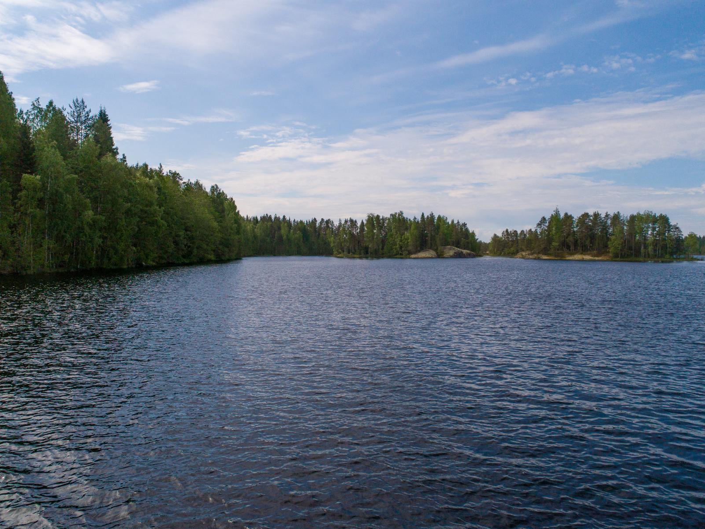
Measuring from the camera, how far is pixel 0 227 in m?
64.6

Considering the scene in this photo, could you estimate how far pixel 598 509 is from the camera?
11.8 meters

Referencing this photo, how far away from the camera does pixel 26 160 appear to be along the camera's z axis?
238 feet

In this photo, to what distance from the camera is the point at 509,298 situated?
58.8 meters

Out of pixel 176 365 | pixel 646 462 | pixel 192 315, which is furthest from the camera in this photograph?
pixel 192 315

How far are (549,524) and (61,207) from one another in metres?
87.2

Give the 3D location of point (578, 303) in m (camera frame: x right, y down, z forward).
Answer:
(30.39, 5.33, 53.16)

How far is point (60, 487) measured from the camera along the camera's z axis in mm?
12176

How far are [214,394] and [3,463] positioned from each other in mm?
8031

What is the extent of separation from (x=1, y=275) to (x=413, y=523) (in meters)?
83.7

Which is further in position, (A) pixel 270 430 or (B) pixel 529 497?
(A) pixel 270 430

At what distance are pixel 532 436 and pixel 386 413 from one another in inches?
240

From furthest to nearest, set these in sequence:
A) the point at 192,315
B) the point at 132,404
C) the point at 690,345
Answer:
the point at 192,315 → the point at 690,345 → the point at 132,404

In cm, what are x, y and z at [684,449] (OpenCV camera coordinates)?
(1283, 714, 1526)

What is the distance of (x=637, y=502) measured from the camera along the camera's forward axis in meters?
12.1

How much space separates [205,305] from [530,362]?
118 feet

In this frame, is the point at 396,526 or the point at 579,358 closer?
the point at 396,526

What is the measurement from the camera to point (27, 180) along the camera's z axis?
6812 centimetres

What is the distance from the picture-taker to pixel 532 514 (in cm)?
1142

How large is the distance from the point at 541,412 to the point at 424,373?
22.3 feet

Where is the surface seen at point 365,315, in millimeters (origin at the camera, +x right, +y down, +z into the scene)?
(1392, 5548, 42932)

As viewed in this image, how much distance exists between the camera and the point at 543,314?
44.3m
